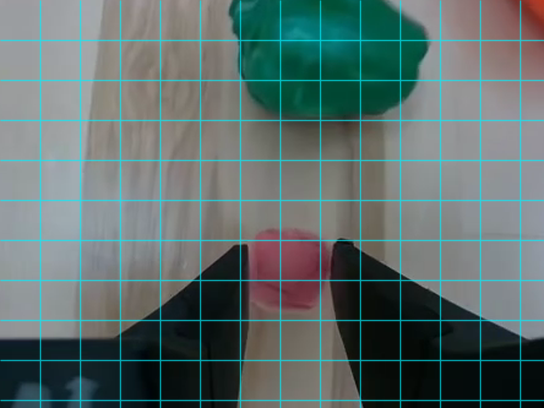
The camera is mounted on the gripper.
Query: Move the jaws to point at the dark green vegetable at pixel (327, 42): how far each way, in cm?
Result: Right: 1.0 centimeters, then up: 5.7 centimeters.
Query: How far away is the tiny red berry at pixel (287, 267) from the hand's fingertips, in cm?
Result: Approximately 1.9 centimeters.
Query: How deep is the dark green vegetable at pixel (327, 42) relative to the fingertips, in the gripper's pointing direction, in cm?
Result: Approximately 1.5 centimeters.
